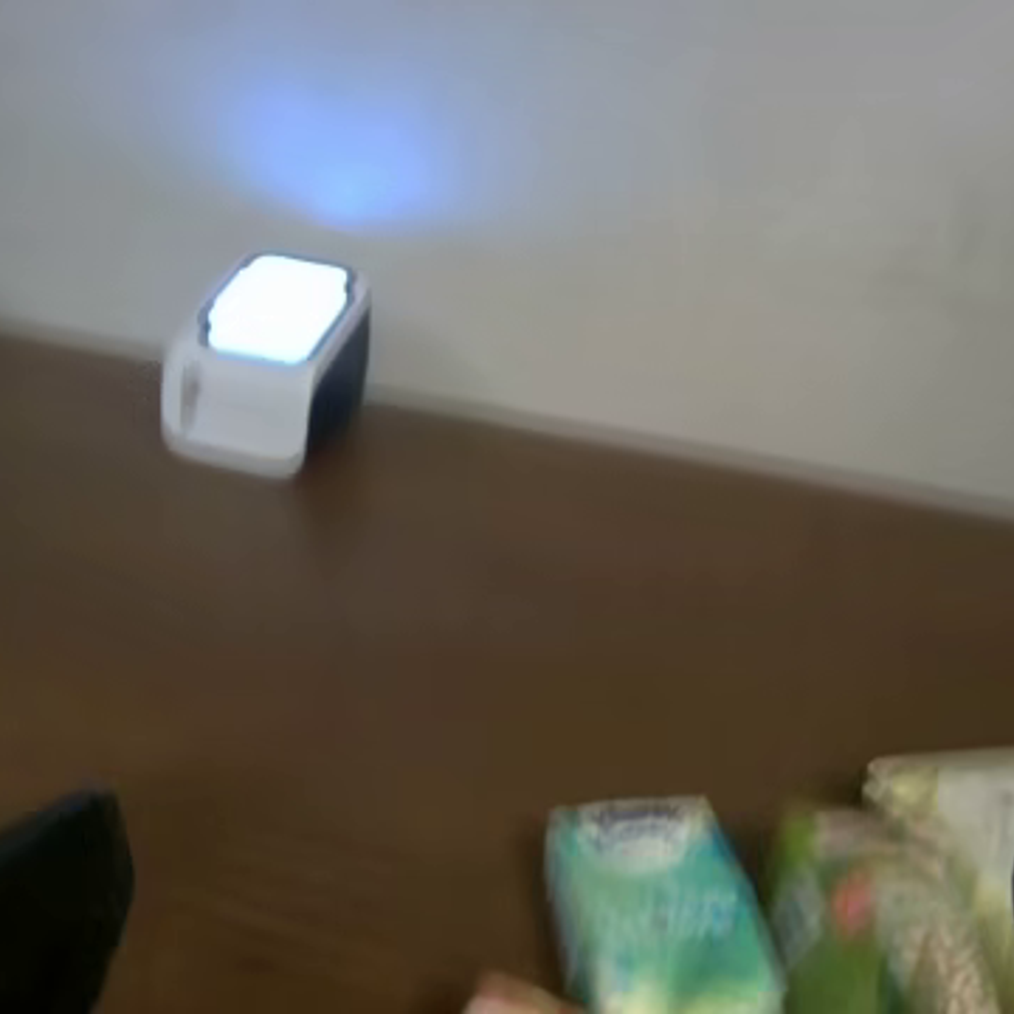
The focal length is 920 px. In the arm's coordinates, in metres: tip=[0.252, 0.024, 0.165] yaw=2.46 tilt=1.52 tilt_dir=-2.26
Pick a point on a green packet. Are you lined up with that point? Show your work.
Green packet: pixel (654, 905)
Spot straight below the gripper: below the picture
Gap right in the picture ≈ 0.044 m
Gap up in the picture ≈ 0.116 m
Picture right, in the arm's axes = (cos(yaw), sin(yaw)) = (cos(2.46), sin(2.46)) = (-0.777, 0.630)
Picture up, in the arm's axes = (-sin(yaw), cos(yaw)) = (-0.630, -0.777)
Move = gap right × picture right + gap up × picture up = 0.044 × (-0.777, 0.630) + 0.116 × (-0.630, -0.777) = (-0.107, -0.062) m
New position = tip + move = (0.252, 0.024) + (-0.107, -0.062) = (0.145, -0.038) m
Length of the move = √((-0.107)² + (-0.062)²) = 0.124 m
Lined up (within 0.02 m)? 0.124 ≥ 0.02, so no
